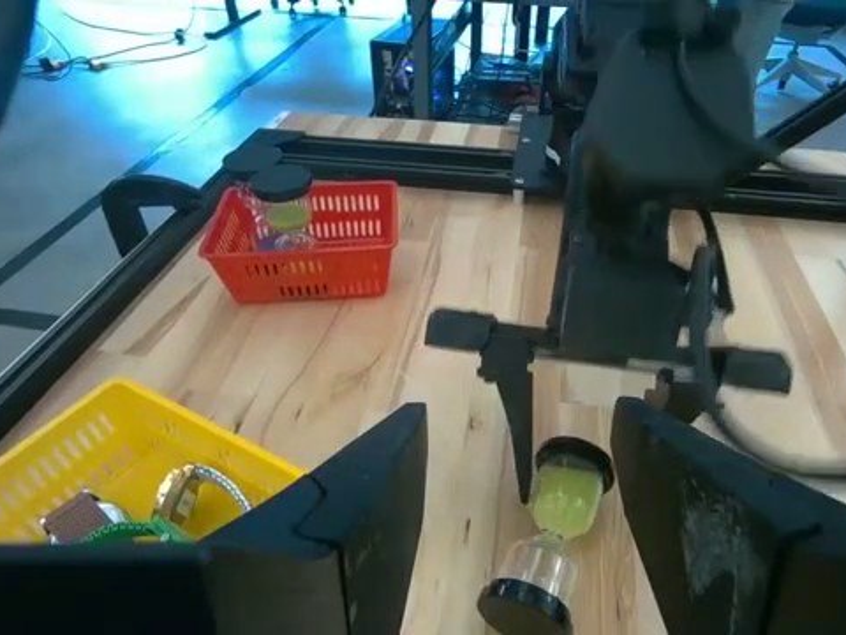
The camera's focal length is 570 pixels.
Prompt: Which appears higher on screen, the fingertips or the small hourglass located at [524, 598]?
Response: The fingertips.

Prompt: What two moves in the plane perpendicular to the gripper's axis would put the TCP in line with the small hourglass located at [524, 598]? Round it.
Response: Right 1 cm; down 14 cm.

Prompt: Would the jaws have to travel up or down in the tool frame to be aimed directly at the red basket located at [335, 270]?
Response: Down.

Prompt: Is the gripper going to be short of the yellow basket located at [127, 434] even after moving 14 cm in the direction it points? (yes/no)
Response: Yes.

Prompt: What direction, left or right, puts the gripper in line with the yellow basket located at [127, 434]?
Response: Left.

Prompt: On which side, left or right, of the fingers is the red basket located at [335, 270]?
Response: Left.

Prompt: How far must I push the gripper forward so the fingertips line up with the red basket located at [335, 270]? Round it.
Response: 35 cm.

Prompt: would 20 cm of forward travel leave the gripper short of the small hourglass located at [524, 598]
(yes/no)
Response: No.

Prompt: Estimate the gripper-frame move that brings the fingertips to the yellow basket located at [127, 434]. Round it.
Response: Left 22 cm; down 13 cm; forward 20 cm.

